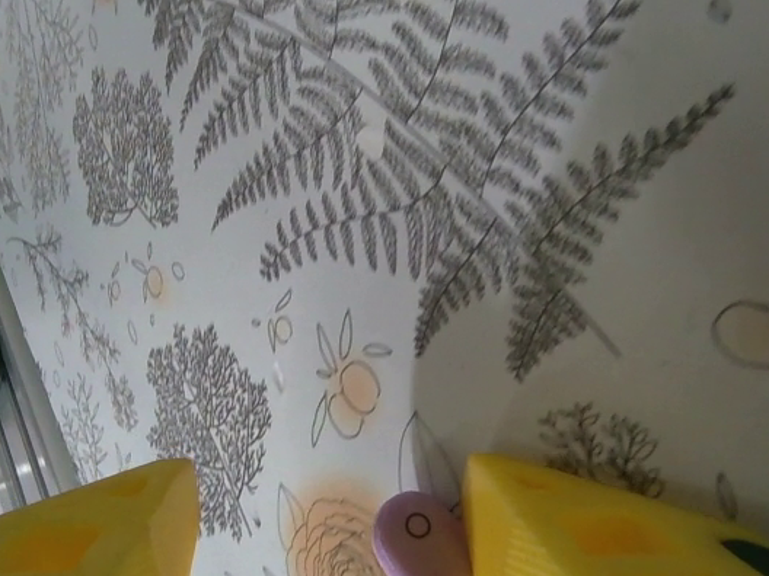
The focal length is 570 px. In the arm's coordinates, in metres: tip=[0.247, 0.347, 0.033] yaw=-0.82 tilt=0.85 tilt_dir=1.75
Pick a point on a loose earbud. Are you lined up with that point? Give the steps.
Loose earbud: pixel (421, 562)
Where the gripper would land if lowered straight down: (405, 451)
Error right in the image ≈ 0.011 m
Error up in the image ≈ -0.013 m
Image right, in the arm's axes = (cos(yaw), sin(yaw)) = (cos(-0.82), sin(-0.82)) = (0.682, -0.731)
Image up, in the arm's axes = (-sin(yaw), cos(yaw)) = (0.731, 0.682)
Move = error right × image right + error up × image up = 0.011 × (0.682, -0.731) + (-0.013) × (0.731, 0.682) = (-0.002, -0.017) m
New position = tip + move = (0.247, 0.347) + (-0.002, -0.017) = (0.245, 0.330) m
Distance to move = √((-0.002)² + (-0.017)²) = 0.017 m
Lined up (within 0.02 m)? 0.017 < 0.02, so yes
